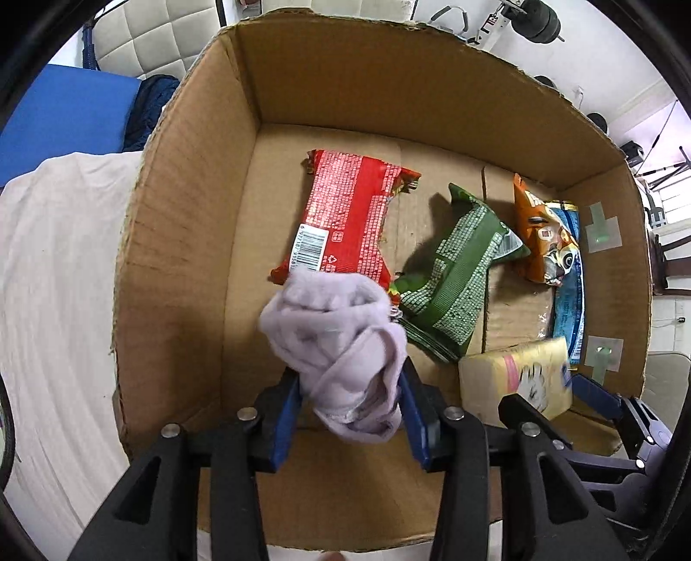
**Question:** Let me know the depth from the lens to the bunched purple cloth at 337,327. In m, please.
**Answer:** 0.094 m

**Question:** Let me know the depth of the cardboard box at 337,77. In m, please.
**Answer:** 0.128 m

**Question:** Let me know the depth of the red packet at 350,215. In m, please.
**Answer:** 0.150 m

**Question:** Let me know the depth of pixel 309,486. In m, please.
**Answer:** 0.105 m

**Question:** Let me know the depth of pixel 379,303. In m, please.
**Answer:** 0.098 m

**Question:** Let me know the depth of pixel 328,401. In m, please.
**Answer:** 0.097 m

